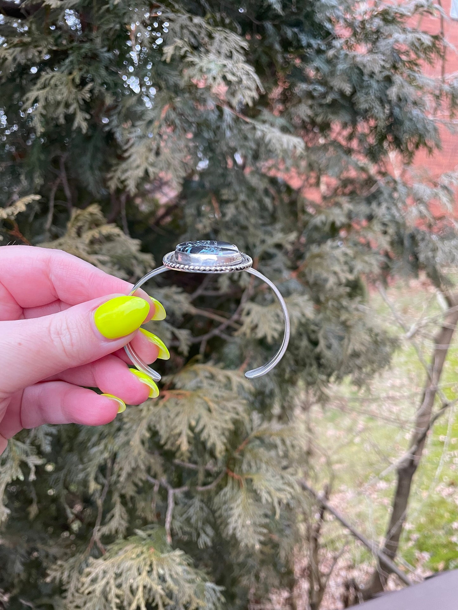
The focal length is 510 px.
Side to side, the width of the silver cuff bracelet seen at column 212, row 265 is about 6.0cm.
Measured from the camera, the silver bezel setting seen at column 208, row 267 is 18.6cm away.
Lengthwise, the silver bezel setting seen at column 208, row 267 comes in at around 3.2cm.
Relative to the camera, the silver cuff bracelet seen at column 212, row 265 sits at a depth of 18.8cm.
